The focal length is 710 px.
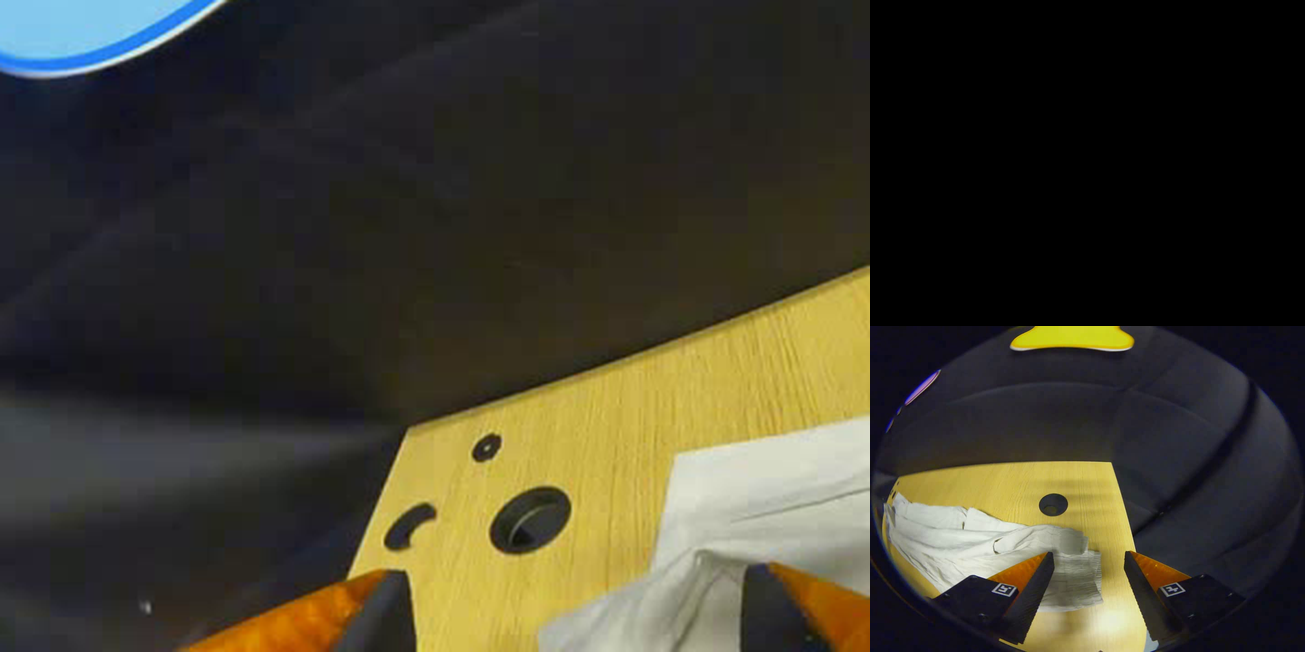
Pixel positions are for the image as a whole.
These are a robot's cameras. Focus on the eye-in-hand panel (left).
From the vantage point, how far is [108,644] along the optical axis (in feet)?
1.736

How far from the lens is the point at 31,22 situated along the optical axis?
26.6cm

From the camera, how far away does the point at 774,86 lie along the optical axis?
269 mm

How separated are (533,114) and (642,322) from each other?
17.9 cm

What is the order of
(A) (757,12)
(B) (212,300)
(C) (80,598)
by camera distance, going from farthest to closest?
1. (C) (80,598)
2. (B) (212,300)
3. (A) (757,12)

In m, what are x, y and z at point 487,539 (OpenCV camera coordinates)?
(0.027, 0.145, 0.399)

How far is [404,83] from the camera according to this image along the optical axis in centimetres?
29.1

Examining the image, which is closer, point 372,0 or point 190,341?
point 372,0

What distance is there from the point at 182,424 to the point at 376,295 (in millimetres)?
224

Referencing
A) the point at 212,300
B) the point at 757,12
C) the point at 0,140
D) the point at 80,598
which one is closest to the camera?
the point at 757,12

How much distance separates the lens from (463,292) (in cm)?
40.1

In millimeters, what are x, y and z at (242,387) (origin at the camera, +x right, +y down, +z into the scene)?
(-139, 51, 488)

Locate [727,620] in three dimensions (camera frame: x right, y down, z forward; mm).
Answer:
(112, 141, 245)

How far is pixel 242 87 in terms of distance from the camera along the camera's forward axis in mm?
297

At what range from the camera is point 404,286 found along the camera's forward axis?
400 millimetres

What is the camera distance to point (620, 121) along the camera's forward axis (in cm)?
29.5

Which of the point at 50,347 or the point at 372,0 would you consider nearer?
the point at 372,0

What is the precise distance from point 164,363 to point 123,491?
0.152m

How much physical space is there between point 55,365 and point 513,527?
35.3cm

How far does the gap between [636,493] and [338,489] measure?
277mm

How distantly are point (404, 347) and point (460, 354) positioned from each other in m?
0.037

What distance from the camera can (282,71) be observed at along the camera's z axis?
0.946ft

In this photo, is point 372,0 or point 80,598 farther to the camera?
point 80,598
